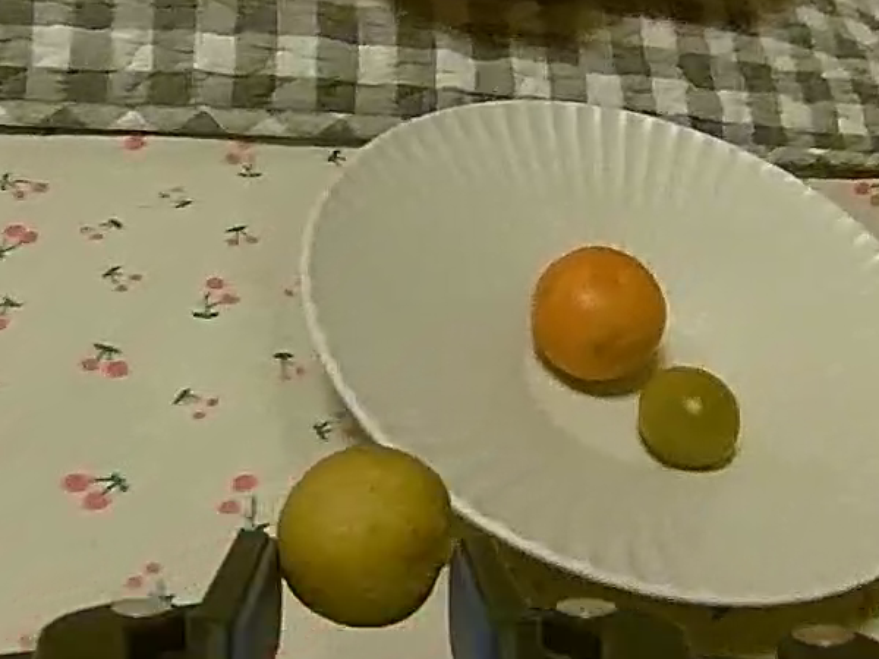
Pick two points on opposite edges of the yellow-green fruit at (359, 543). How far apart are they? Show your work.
Physical size ≈ 2.6 cm
Edges: (323, 615), (404, 454)
Size in pixels = sqrt((404 - 323)^2 + (615 - 454)^2) = 180 px
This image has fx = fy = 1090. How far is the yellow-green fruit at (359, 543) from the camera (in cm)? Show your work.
Depth = focal length * physical size / size in pixels = 1090 * 2.6 / 180 = 15.7 cm
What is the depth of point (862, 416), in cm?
31.8
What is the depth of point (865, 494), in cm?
28.8
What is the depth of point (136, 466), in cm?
29.5
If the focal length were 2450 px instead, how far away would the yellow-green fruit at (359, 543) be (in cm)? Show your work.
Depth = focal length * physical size / size in pixels = 2450 * 2.6 / 180 = 35.4 cm
